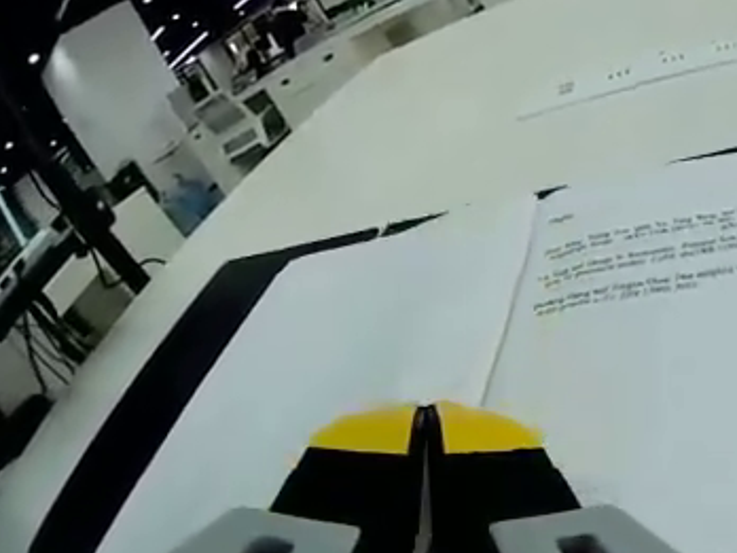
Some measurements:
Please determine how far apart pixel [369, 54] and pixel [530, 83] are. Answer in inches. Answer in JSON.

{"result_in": 91.6}

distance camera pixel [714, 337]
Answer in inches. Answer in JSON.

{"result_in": 3.7}

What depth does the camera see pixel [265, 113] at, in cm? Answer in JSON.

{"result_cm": 294.5}

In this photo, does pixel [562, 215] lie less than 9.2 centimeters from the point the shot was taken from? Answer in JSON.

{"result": false}

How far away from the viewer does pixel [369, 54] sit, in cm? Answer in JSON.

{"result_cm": 236.5}

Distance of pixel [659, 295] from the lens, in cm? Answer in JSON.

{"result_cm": 11.6}

